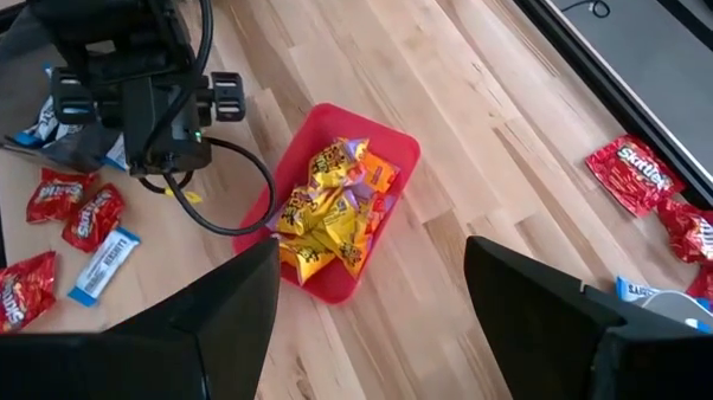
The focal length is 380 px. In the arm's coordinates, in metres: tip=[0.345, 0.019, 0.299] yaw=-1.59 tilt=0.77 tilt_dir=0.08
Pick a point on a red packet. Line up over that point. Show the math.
Red packet: pixel (637, 179)
Going straight down, the gripper lands at: (378, 322)
Gap right in the image: about 0.291 m
Gap up in the image: about 0.149 m
Image right, in the arm's axes = (cos(yaw), sin(yaw)) = (cos(-1.59), sin(-1.59)) = (-0.019, -1.000)
Image up, in the arm's axes = (-sin(yaw), cos(yaw)) = (1.000, -0.019)
Move = gap right * image right + gap up * image up = 0.291 * (-0.019, -1.000) + 0.149 * (1.000, -0.019) = (0.143, -0.294) m
New position = tip + move = (0.345, 0.019) + (0.143, -0.294) = (0.488, -0.275) m
Length of the move = sqrt(0.143^2 + (-0.294)^2) = 0.327 m
Lined up to begin with (within 0.02 m)? 0.327 >= 0.02, so no
